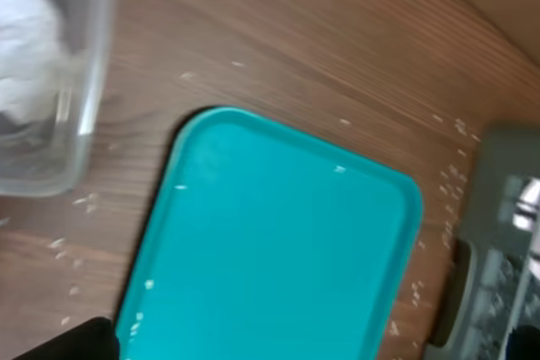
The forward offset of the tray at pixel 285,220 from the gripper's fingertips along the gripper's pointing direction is 0.29 m.
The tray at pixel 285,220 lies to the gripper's left.
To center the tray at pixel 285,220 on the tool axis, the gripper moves 0.03 m to the left and 0.13 m down.
